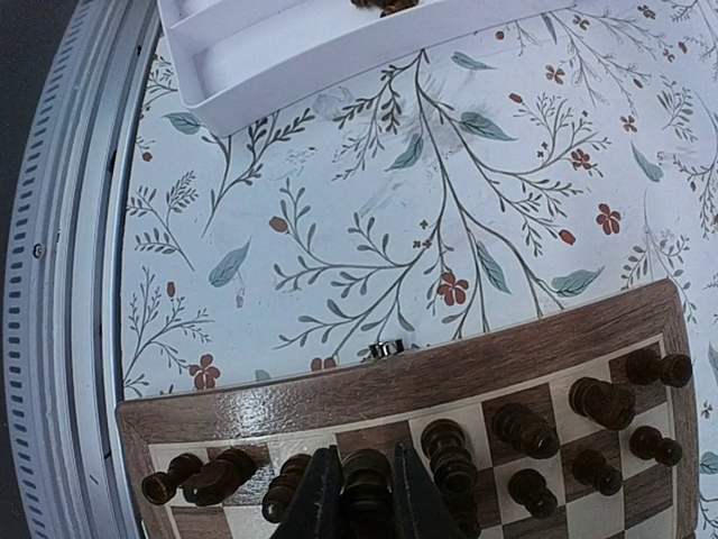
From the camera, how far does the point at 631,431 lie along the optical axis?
13.3 cm

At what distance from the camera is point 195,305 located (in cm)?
18.8

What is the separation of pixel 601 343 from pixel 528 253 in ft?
0.187

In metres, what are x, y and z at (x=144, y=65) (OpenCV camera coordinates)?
(-0.159, -0.147, 0.222)

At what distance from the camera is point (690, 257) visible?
165 millimetres

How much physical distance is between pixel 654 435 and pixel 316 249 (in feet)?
0.599

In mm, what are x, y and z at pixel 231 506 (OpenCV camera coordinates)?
(-59, 110, 145)

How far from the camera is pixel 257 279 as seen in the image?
0.187 m

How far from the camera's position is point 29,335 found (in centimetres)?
19.5

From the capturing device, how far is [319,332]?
0.589ft

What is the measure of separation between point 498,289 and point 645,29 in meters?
0.238

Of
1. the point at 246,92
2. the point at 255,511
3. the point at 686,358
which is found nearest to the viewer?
the point at 686,358

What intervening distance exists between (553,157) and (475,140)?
0.146 feet

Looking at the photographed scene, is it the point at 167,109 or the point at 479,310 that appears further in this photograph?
the point at 167,109

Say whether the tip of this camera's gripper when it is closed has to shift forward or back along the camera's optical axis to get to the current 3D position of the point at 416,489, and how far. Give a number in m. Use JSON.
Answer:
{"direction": "back", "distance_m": 0.023}

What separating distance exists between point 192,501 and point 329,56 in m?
0.209

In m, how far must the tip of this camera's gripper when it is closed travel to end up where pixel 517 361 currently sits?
0.083

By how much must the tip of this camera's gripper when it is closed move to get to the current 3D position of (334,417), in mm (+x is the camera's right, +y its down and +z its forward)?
(-12, 9, 55)

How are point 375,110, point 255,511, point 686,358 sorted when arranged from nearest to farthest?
point 686,358 < point 255,511 < point 375,110

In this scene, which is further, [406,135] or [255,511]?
[406,135]

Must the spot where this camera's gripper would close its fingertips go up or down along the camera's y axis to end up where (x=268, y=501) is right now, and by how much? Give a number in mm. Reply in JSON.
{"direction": "down", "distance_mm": 24}

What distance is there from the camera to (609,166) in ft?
0.585

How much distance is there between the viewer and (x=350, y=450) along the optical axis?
145 millimetres

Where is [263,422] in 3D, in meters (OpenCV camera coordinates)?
(-0.042, 0.066, 0.151)

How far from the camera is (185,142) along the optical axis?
20.5cm

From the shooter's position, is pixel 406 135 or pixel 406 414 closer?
pixel 406 414

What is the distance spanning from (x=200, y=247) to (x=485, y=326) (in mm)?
151
